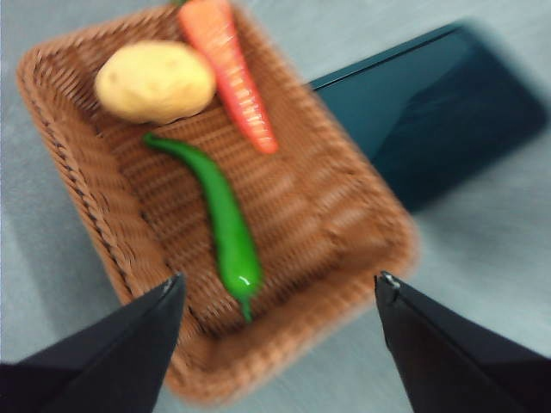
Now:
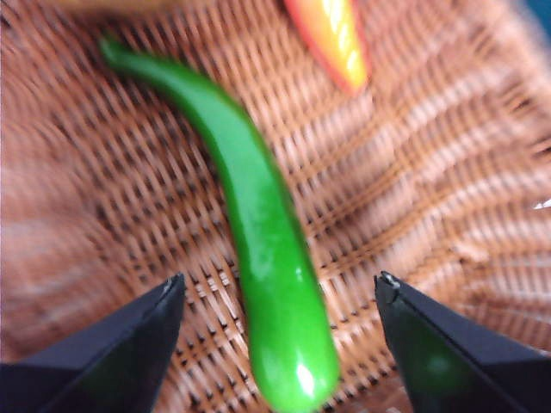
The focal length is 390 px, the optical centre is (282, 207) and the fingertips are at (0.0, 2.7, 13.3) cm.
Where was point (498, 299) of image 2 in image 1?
[349, 254]
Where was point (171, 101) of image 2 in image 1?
[181, 161]
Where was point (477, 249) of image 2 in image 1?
[338, 231]
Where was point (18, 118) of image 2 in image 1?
[108, 170]
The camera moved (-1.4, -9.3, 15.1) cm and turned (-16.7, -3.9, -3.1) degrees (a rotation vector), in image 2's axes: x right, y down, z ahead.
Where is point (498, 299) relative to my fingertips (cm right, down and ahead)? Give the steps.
In image 1: (349, 254)
Lens distortion: small
With the camera's turn undone = (349, 254) rotated by (16.7, 3.9, 3.1) degrees = (378, 144)
Disparity in y = 144 − 299 = -155 px
Pixels from centre = 144 − 207 = -63 px
Depth = (focal length × move down − pixels from centre × move ahead) ÷ disparity = (390 × (-9.3) − (-63) × 15.1) ÷ (-155) = (-3627 − (-951.3)) ÷ (-155) = -2675.7 ÷ (-155) = 17.3 cm
Right of the camera = (x − centre x) × depth ÷ focal length = (498 − 282) × 17.3 ÷ 390 = 9.6 cm
Down from the camera = (y − centre y) × depth ÷ focal length = (299 − 207) × 17.3 ÷ 390 = 4.1 cm
Offset = (right, down, depth) − fingertips = (9.6, 4.1, 17.3) − (0.0, 2.7, 13.3) = (9.6, 1.4, 4.0) cm
Between the fingers? no
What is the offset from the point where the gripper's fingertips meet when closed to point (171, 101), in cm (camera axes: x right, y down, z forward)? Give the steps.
In image 1: (181, 161)
Lens distortion: small
With the camera's turn undone = (181, 161) rotated by (16.7, 3.9, 3.1) degrees = (208, 35)
Disparity in y = 35 − 101 = -66 px
Pixels from centre = 35 − 207 = -172 px
Depth = (focal length × move down − pixels from centre × move ahead) ÷ disparity = (390 × (-9.3) − (-172) × 15.1) ÷ (-66) = (-3627 − (-2597.2)) ÷ (-66) = -1029.8 ÷ (-66) = 15.6 cm
Right of the camera = (x − centre x) × depth ÷ focal length = (171 − 282) × 15.6 ÷ 390 = -4.4 cm
Down from the camera = (y − centre y) × depth ÷ focal length = (101 − 207) × 15.6 ÷ 390 = -4.2 cm
Offset = (right, down, depth) − fingertips = (-4.4, -4.2, 15.6) − (0.0, 2.7, 13.3) = (-4.4, -6.9, 2.3) cm
Between the fingers? no
